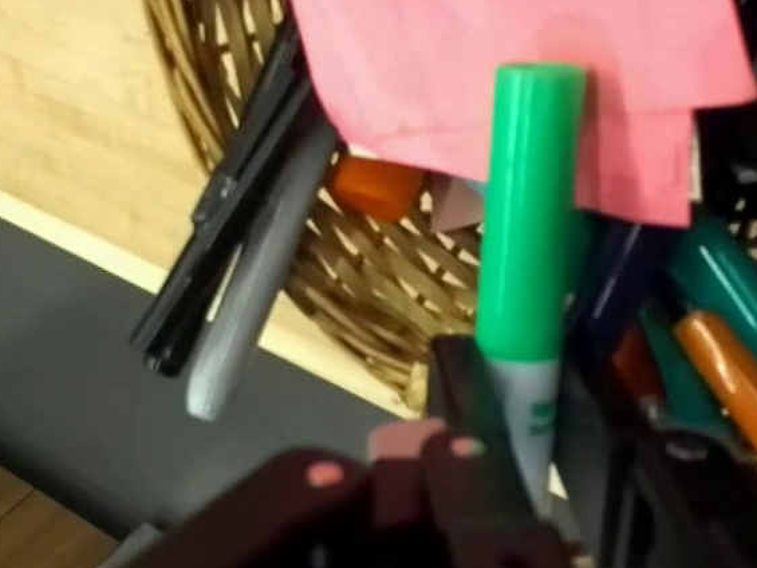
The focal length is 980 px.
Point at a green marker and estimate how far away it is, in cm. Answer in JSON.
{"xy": [532, 202], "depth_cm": 14.2}
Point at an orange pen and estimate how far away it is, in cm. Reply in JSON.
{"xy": [745, 391], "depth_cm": 16.5}
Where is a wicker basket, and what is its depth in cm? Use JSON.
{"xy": [192, 2], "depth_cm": 20.5}
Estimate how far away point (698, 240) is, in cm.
16.8
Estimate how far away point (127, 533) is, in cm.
273.2
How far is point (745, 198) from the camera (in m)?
0.17
